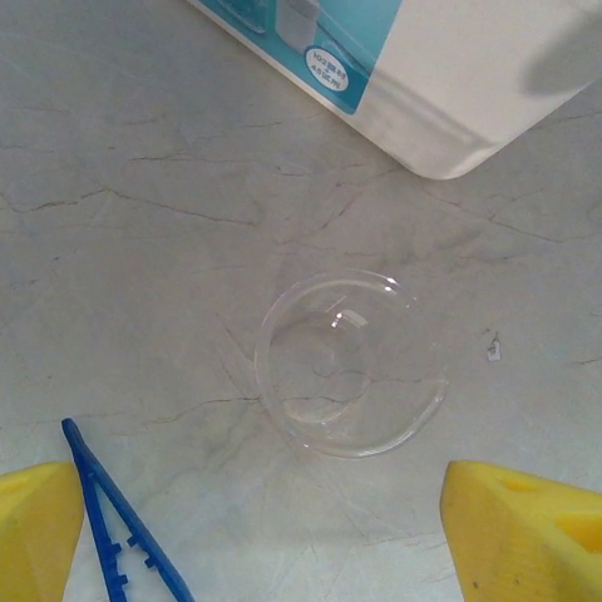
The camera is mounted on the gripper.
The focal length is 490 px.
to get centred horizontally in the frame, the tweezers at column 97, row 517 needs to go right.
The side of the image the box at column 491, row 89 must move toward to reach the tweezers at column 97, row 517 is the left.
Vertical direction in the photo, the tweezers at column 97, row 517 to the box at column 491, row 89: up.
